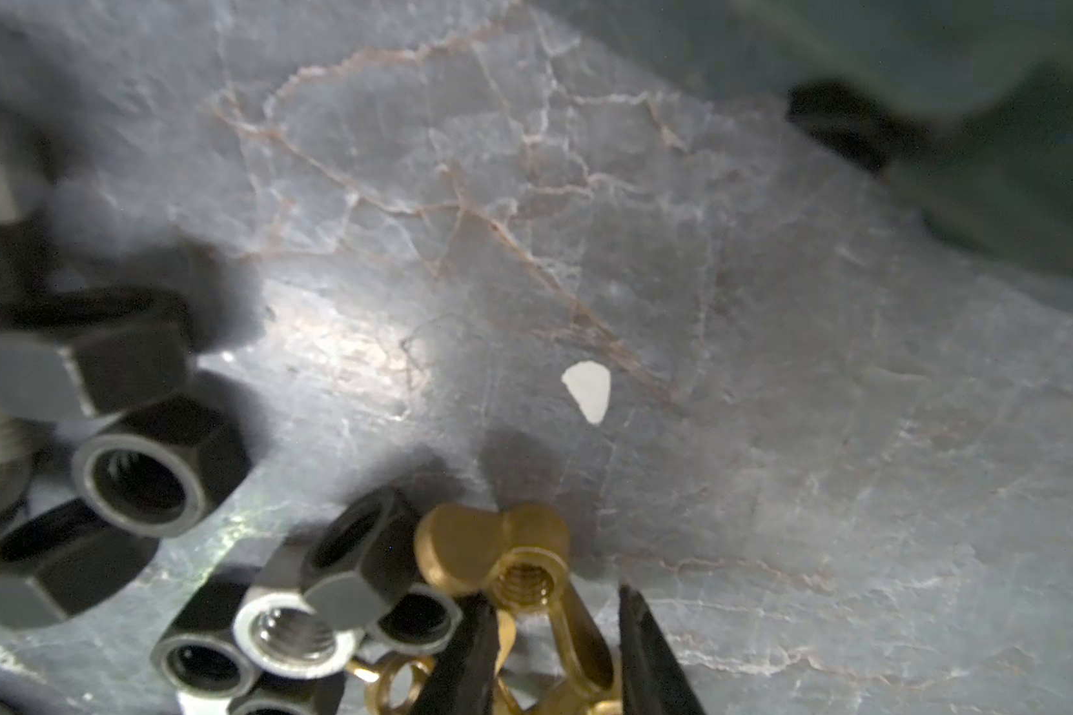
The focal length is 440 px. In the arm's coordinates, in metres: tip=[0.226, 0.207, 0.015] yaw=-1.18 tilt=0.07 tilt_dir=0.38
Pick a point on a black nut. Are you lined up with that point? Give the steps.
Black nut: pixel (158, 471)
Going straight down, the gripper lands at: (550, 622)
Error right in the picture ≈ -0.070 m
Error up in the picture ≈ 0.037 m
Picture right, in the arm's axes = (cos(yaw), sin(yaw)) = (cos(-1.18), sin(-1.18)) = (0.381, -0.925)
Picture up, in the arm's axes = (-sin(yaw), cos(yaw)) = (0.925, 0.381)
Move = error right · picture right + error up · picture up = -0.070 · (0.381, -0.925) + 0.037 · (0.925, 0.381) = (0.008, 0.079) m
Goal = tip + move = (0.226, 0.207) + (0.008, 0.079) = (0.234, 0.286) m
Distance to move = √(0.008² + 0.079²) = 0.079 m
Lined up (within 0.02 m)? 0.079 ≥ 0.02, so no
